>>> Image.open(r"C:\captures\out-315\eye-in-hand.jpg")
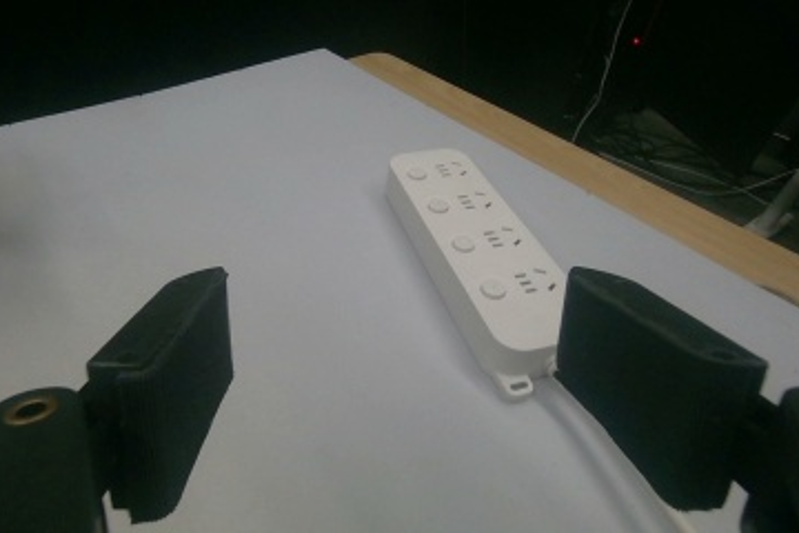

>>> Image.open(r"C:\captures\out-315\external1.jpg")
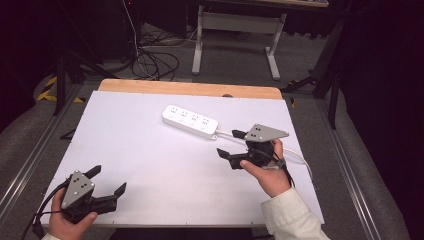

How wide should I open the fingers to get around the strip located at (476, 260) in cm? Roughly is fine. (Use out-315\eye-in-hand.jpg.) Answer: 7cm.
